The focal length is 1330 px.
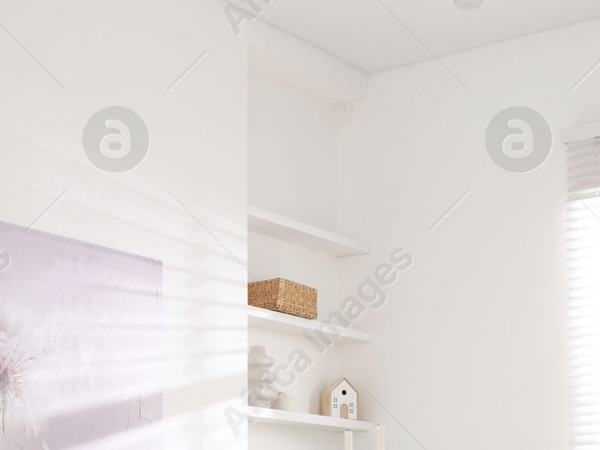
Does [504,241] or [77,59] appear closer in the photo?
[77,59]

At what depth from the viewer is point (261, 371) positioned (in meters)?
6.66

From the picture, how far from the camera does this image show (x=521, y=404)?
675cm

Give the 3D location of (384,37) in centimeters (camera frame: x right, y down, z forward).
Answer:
(45, -98, 716)

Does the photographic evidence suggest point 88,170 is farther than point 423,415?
No

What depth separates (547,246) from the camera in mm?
6820

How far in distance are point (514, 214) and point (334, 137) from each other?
50.5 inches

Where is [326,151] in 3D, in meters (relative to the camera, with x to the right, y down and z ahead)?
(0.15, -0.41, 7.66)

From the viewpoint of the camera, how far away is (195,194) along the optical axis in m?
6.25

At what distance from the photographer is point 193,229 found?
20.3 feet

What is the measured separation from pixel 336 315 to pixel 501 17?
1.87m

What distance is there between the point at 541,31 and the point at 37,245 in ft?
10.1

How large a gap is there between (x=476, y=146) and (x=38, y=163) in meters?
2.65

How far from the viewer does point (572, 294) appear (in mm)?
6688

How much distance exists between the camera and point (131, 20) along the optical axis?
6.06m

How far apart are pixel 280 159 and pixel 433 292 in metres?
1.09

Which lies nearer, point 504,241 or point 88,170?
point 88,170

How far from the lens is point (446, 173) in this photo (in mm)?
7272

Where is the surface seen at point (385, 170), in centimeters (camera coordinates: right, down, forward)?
(48, -30, 753)

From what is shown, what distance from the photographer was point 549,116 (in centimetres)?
695

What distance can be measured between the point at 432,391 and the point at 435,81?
1.71 meters
